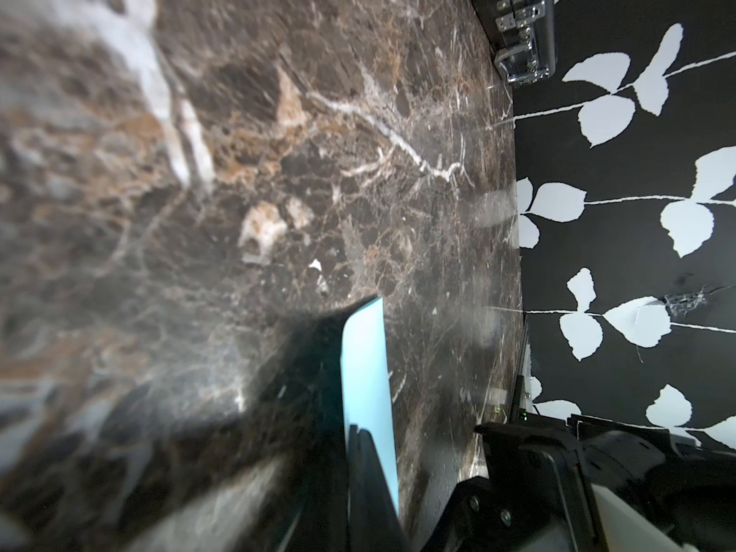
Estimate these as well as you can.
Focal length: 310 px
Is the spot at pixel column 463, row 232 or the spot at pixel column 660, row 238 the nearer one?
the spot at pixel column 463, row 232
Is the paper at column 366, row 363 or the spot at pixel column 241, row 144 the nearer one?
the spot at pixel column 241, row 144
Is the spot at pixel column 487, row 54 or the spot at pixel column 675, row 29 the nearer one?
the spot at pixel column 487, row 54
